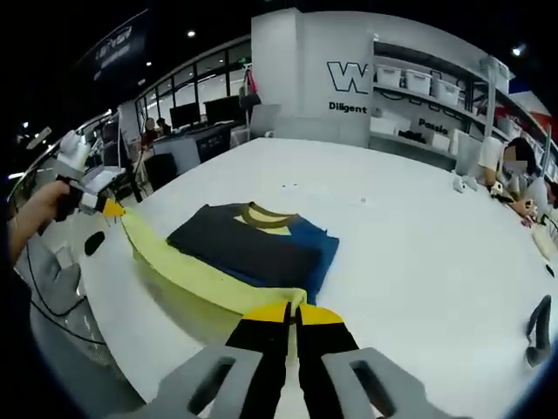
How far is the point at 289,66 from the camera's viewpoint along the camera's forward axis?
6.011 ft

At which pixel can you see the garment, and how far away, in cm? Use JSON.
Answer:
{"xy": [248, 250], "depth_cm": 32.6}

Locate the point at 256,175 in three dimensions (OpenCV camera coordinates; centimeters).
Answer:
(-11.0, -14.6, 60.6)

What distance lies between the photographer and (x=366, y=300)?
24.0 cm

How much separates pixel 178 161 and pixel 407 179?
2.534 m

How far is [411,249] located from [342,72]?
259.7 centimetres

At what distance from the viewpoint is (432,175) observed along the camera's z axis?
64.7 centimetres

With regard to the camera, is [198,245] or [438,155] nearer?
[198,245]

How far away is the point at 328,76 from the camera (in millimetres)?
1939

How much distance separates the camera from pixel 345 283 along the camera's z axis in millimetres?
269

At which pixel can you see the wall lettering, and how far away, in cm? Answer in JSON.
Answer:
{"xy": [352, 79], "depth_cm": 185.1}

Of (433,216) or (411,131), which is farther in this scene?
(411,131)

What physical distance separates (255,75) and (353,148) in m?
2.221

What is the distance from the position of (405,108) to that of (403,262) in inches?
99.60

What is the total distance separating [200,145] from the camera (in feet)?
6.291

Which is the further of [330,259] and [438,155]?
[438,155]

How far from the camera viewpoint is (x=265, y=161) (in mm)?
718

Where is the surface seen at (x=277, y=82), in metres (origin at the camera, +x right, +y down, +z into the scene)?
(-0.158, -1.869, 2.014)

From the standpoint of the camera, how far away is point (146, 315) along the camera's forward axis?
0.677ft
